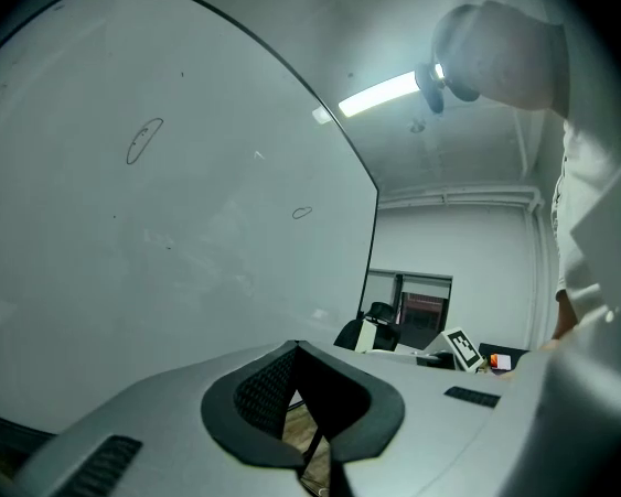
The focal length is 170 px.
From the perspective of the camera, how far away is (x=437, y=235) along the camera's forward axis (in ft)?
6.86

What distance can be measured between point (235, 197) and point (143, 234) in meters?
0.14

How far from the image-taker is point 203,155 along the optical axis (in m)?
0.20

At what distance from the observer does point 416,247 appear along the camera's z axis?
2.24 metres

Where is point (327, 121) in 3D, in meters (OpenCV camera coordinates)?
(0.055, -0.378, 0.435)

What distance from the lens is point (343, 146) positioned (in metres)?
0.51

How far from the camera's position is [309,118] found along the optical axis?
376mm

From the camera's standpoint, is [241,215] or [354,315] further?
[354,315]

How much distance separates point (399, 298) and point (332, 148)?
243.0cm

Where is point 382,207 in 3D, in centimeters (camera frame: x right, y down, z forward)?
(119.2, -68.1, 265.9)

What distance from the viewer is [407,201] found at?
230.0cm

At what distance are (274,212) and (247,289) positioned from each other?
151 millimetres

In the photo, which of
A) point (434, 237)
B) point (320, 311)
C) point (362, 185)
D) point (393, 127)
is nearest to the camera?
point (320, 311)

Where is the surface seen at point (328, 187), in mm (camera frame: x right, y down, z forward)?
(49, -165, 443)

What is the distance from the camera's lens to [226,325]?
9.35 inches

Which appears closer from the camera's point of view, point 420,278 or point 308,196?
point 308,196

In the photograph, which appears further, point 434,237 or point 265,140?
point 434,237

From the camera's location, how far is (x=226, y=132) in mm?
224

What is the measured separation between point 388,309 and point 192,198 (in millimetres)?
1804

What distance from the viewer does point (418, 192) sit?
2.18 meters

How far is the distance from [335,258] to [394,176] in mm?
2469

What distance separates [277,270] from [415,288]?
8.230 ft

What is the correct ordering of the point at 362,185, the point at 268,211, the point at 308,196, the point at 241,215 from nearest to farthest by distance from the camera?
the point at 241,215, the point at 268,211, the point at 308,196, the point at 362,185
